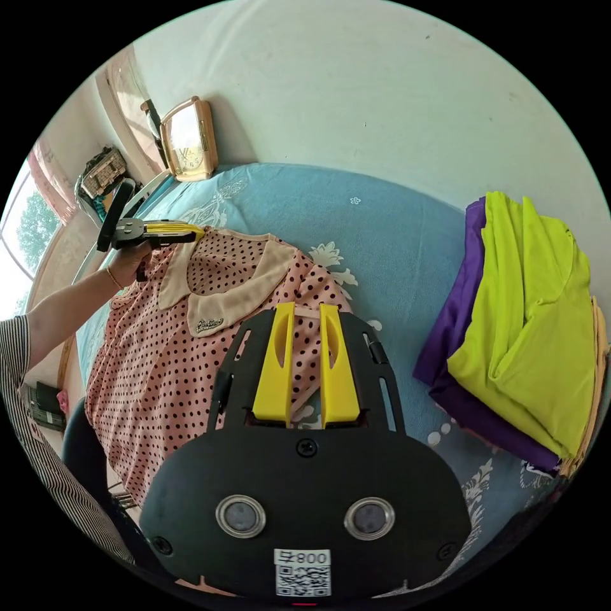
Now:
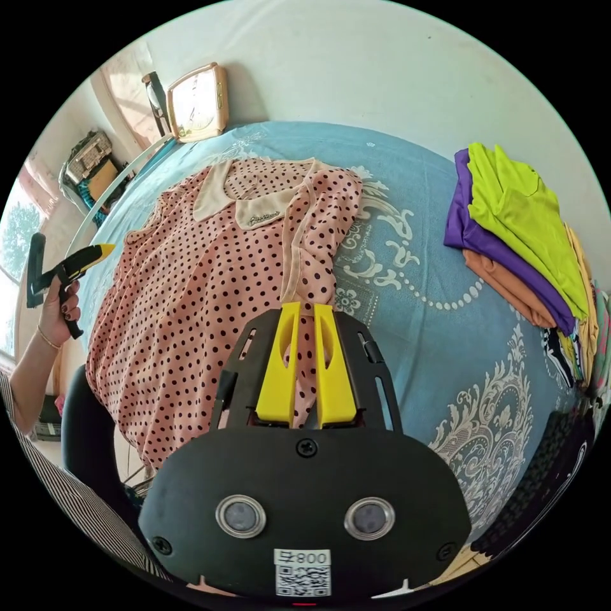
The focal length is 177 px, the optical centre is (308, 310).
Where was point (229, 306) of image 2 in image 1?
[175, 416]
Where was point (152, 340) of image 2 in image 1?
[128, 415]
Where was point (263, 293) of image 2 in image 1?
[199, 413]
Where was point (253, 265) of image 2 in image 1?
[194, 381]
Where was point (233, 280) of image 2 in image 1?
[178, 393]
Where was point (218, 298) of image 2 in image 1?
[167, 407]
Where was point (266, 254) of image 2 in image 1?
[202, 375]
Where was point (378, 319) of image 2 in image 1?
hidden
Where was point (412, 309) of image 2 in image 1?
hidden
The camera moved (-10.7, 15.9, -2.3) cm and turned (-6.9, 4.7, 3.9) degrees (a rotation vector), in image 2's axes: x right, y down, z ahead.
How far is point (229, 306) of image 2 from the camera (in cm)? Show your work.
Match in image 1: (175, 416)
Lens distortion: too large to triangulate
Depth by eye ≈ 22.5 cm
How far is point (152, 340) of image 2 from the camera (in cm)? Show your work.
Match in image 1: (128, 415)
Lens distortion: too large to triangulate
Depth by eye ≈ 22.2 cm
